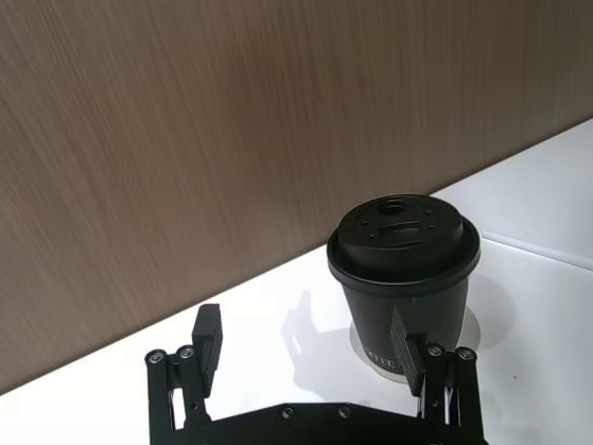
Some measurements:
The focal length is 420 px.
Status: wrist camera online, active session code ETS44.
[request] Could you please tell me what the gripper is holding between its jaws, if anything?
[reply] Nothing, the jaws are open.
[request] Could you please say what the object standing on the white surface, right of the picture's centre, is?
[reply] It is a black takeaway cup with a black lid.
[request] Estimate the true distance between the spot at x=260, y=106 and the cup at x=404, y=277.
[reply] 213 mm
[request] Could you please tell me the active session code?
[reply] The active session code is ETS44.
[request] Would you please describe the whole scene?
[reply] A black lidded takeaway cup stands on a glossy white surface, with a pale round patch beneath it. Behind it is a brown panel with a wood-grain look, and the black fingers of an open gripper reach in from the bottom of the picture.
